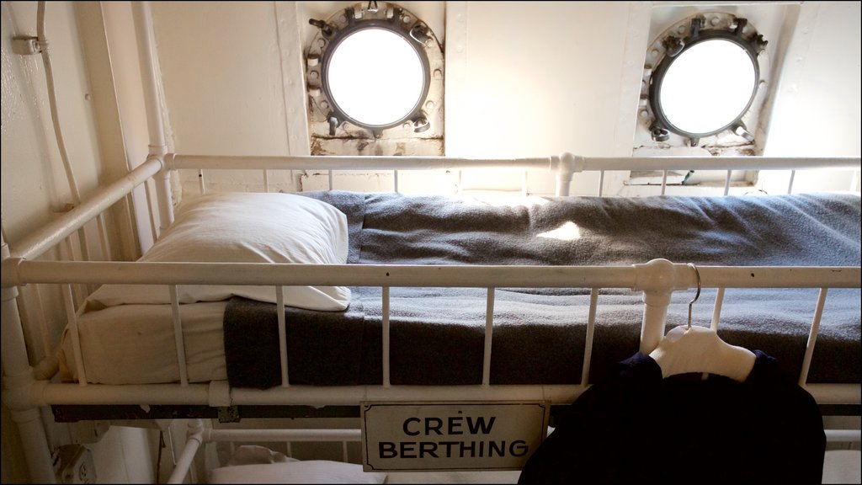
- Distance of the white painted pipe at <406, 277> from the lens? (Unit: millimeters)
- approximately 1315 millimeters
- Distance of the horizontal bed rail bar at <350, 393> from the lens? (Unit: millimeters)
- approximately 1424 millimeters
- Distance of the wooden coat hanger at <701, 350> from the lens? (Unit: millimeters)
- approximately 1355 millimeters
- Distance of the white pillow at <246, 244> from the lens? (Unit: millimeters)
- approximately 1529 millimeters
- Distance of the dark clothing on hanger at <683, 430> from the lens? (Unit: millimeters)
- approximately 1347 millimeters
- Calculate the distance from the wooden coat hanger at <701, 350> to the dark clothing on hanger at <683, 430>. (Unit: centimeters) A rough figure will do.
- approximately 13 centimeters
